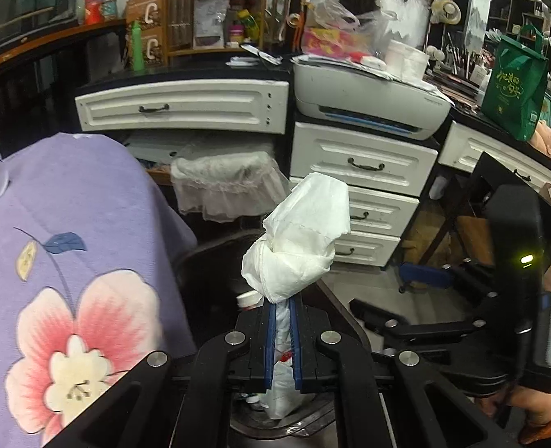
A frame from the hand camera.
Prompt: Give the depth of pixel (219,363) relative to the camera. I need it in millimetres. No need to be exact.
Response: About 67 millimetres.

Prompt: Camera-to-pixel (294,323) range in millimetres? No need to be exact.
Response: About 88 millimetres.

Prompt: What's the camera depth reading for pixel (404,312) in millimetres? No need to be exact.
Response: About 870 millimetres.

Prompt: What distance is pixel (106,112) from the camera at in millimetres? No need to be exact.
Response: About 650 millimetres.

Prompt: How far away does pixel (105,62) sit from the point where this was shot in millimetres? No need to be exact.
Response: About 891 millimetres.

